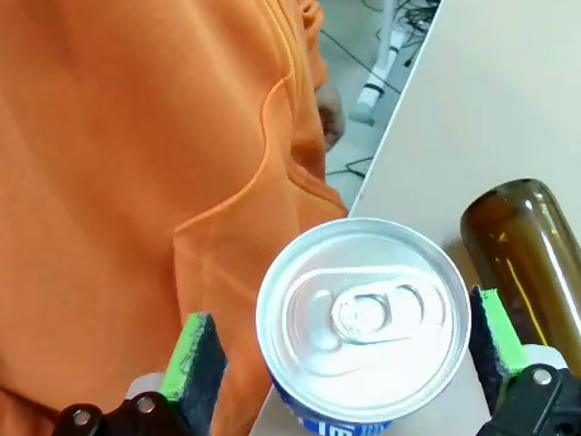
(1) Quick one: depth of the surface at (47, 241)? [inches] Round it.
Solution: 5 in.
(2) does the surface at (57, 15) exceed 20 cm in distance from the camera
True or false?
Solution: False.
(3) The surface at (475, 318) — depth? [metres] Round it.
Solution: 0.13 m.
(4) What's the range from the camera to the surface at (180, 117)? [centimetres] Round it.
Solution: 16 cm.
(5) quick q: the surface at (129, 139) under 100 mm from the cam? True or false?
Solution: False.
